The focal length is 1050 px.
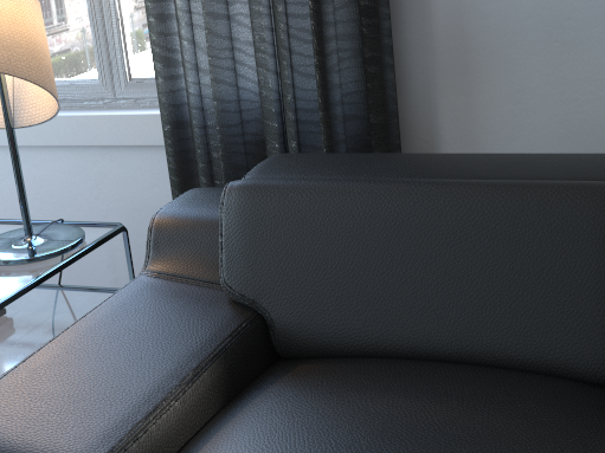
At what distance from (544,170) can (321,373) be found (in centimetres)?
52

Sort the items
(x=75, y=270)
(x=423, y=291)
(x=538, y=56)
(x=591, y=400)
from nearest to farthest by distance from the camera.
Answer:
(x=591, y=400), (x=423, y=291), (x=538, y=56), (x=75, y=270)

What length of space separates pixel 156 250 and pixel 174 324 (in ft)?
0.85

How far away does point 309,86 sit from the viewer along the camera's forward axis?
2391mm

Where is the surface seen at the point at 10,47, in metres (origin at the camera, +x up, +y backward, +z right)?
(0.35, -2.05, -0.58)

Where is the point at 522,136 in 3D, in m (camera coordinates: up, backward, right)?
(0.20, -2.37, 0.50)

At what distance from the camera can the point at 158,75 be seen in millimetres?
2533

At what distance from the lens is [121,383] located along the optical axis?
166cm

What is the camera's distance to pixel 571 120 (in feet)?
7.59

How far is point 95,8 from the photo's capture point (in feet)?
8.89

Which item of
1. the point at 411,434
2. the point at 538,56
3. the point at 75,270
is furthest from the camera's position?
the point at 75,270

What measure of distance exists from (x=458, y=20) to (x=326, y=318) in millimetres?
850

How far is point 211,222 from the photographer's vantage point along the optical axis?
80.2 inches

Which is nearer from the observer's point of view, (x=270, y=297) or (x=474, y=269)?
(x=474, y=269)

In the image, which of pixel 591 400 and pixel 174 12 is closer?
pixel 591 400

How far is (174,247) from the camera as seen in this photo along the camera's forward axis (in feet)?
6.73

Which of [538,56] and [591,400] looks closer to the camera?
[591,400]

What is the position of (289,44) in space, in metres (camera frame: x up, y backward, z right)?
(0.41, -2.35, -0.03)

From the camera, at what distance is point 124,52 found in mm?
2728

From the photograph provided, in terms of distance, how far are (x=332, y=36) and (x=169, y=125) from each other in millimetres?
490

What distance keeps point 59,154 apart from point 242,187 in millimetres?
1115

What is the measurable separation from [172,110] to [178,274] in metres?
0.66

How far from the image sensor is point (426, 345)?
1.78 metres
